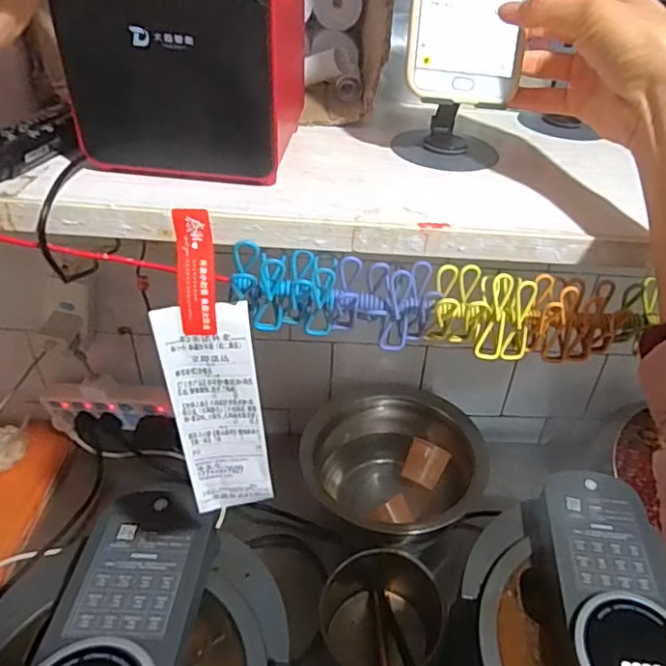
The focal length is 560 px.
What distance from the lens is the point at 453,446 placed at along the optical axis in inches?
37.78

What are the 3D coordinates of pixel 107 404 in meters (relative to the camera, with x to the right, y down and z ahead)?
(-0.334, 0.104, 0.906)

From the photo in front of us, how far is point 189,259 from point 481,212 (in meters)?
0.176

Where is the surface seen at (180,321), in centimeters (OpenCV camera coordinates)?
(-8.9, -0.8, 34.8)

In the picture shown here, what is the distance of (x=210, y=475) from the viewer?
424 millimetres

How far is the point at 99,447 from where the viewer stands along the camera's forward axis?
95.6 cm

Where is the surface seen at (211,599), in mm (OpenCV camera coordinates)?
(-124, 281, 636)

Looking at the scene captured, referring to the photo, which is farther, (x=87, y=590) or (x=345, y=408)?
(x=345, y=408)

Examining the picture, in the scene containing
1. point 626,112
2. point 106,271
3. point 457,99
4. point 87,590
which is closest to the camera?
point 626,112

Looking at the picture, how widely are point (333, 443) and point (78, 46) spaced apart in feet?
2.225

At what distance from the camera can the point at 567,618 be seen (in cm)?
56.6

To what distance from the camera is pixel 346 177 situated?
1.207ft

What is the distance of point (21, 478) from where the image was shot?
93.4cm

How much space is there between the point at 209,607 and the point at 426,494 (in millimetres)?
390

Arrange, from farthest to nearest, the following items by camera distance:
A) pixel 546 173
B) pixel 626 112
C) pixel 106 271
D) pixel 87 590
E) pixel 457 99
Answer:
pixel 106 271, pixel 87 590, pixel 546 173, pixel 457 99, pixel 626 112

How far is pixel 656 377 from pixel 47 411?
922 mm

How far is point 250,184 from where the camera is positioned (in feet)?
1.155

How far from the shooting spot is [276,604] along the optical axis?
0.638 m

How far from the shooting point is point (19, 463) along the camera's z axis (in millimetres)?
952

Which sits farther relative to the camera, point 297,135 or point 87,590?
point 87,590

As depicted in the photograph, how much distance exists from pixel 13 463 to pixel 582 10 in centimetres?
98.3

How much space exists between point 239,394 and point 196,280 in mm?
84
